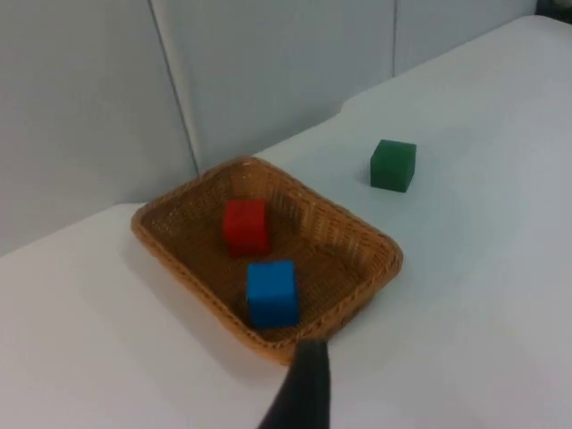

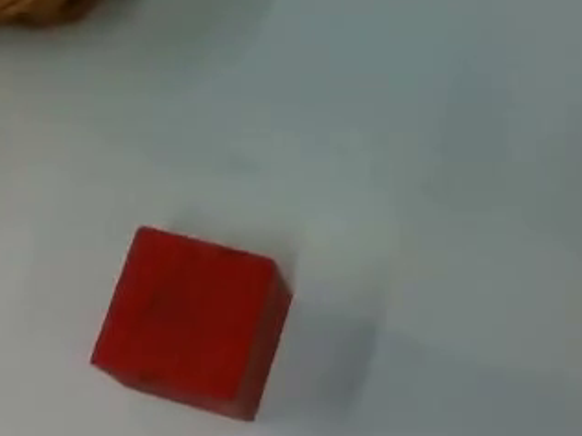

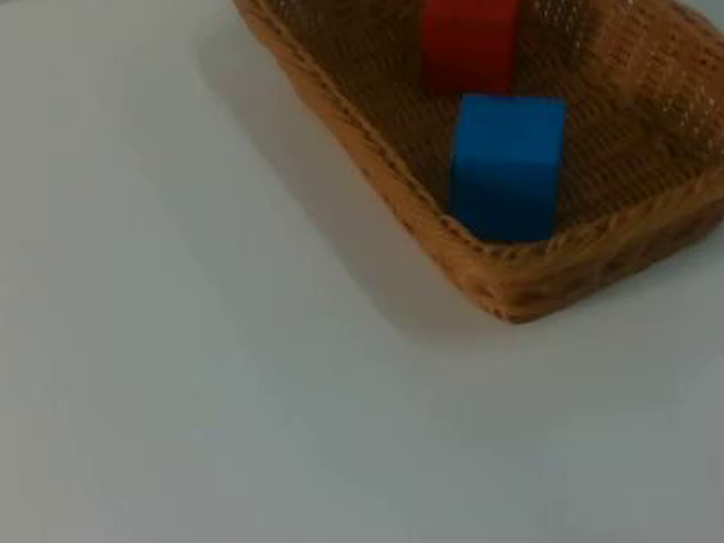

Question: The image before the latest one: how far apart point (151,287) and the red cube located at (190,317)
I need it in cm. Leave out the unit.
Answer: 1.7

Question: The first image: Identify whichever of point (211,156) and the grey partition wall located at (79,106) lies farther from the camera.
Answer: point (211,156)

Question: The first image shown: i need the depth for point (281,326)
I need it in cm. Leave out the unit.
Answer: 57.8

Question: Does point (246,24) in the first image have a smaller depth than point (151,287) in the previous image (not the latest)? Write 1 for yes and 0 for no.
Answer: 0

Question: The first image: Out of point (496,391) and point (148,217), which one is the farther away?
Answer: point (148,217)

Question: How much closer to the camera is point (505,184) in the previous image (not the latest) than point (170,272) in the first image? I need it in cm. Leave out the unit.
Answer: 18.1

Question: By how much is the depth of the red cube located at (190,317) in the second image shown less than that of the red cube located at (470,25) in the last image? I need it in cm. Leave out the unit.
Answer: 22.3

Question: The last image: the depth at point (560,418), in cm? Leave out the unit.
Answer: 47.5

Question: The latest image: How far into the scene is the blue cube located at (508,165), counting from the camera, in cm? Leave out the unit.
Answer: 50.2

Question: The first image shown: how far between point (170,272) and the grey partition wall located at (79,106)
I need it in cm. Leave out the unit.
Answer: 24.9

